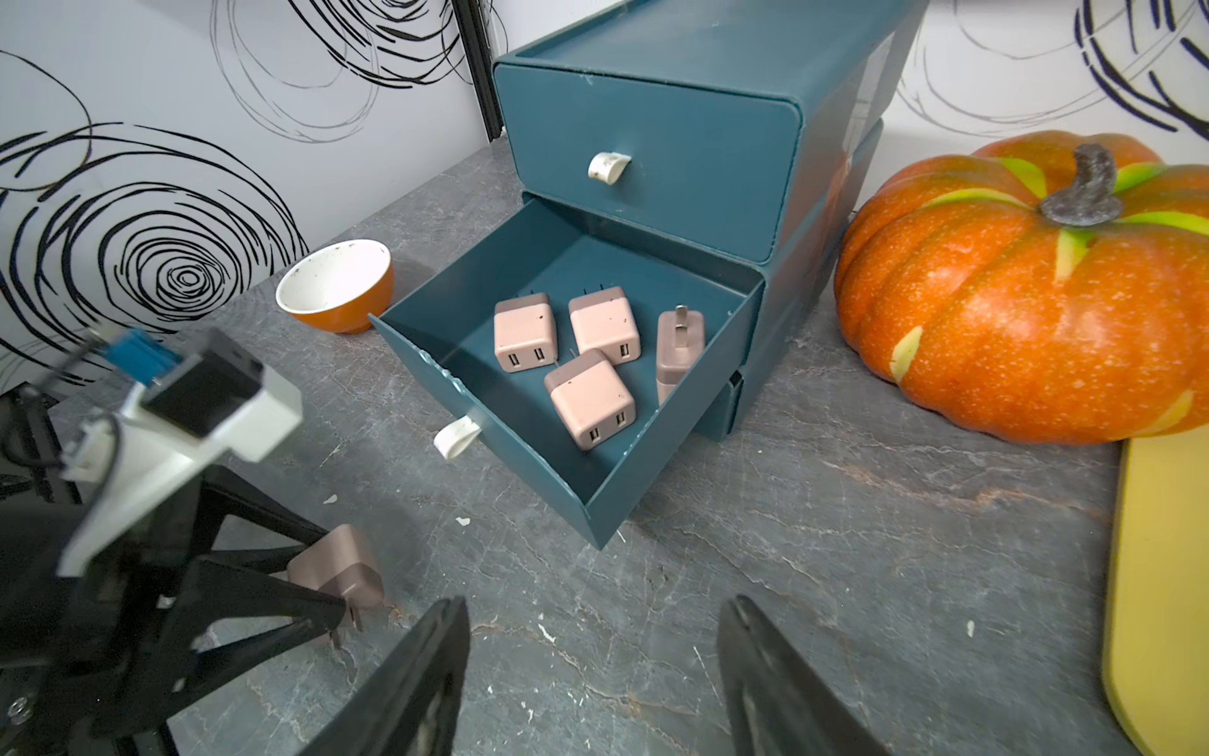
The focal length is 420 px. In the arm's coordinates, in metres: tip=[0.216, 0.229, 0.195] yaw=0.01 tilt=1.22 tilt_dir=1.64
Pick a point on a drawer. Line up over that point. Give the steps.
Drawer: pixel (711, 145)
Where the gripper would land: (642, 724)
Offset right in the picture ≈ 0.057 m
Offset up in the picture ≈ 0.179 m
Picture right, in the arm's axes = (cos(yaw), sin(yaw)) = (cos(0.01), sin(0.01)) = (1.000, 0.010)
Picture up, in the arm's axes = (-sin(yaw), cos(yaw)) = (-0.010, 1.000)
Move = offset right × picture right + offset up × picture up = 0.057 × (1.000, 0.010) + 0.179 × (-0.010, 1.000) = (0.055, 0.180) m
Goal = tip + move = (0.216, 0.229) + (0.055, 0.180) = (0.271, 0.409) m
Length of the move = √(0.055² + 0.180²) = 0.188 m
Lined up before moving (within 0.02 m)? 0.188 ≥ 0.02, so no
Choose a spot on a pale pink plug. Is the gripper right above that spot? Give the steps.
Pale pink plug: pixel (594, 402)
Where the gripper would land: (642, 724)
Offset right in the picture ≈ -0.013 m
Offset up in the picture ≈ 0.128 m
Picture right, in the arm's axes = (cos(yaw), sin(yaw)) = (cos(0.01), sin(0.01)) = (1.000, 0.010)
Picture up, in the arm's axes = (-sin(yaw), cos(yaw)) = (-0.010, 1.000)
Move = offset right × picture right + offset up × picture up = -0.013 × (1.000, 0.010) + 0.128 × (-0.010, 1.000) = (-0.014, 0.128) m
Goal = tip + move = (0.216, 0.229) + (-0.014, 0.128) = (0.202, 0.357) m
Length of the move = √((-0.014)² + 0.128²) = 0.129 m
Lined up (within 0.02 m)? 0.129 ≥ 0.02, so no
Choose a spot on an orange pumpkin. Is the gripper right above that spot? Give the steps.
Orange pumpkin: pixel (1022, 274)
Where the gripper would land: (642, 724)
Offset right in the picture ≈ 0.233 m
Offset up in the picture ≈ 0.176 m
Picture right, in the arm's axes = (cos(yaw), sin(yaw)) = (cos(0.01), sin(0.01)) = (1.000, 0.010)
Picture up, in the arm's axes = (-sin(yaw), cos(yaw)) = (-0.010, 1.000)
Move = offset right × picture right + offset up × picture up = 0.233 × (1.000, 0.010) + 0.176 × (-0.010, 1.000) = (0.231, 0.178) m
Goal = tip + move = (0.216, 0.229) + (0.231, 0.178) = (0.447, 0.407) m
Length of the move = √(0.231² + 0.178²) = 0.292 m
Lined up (within 0.02 m)? 0.292 ≥ 0.02, so no
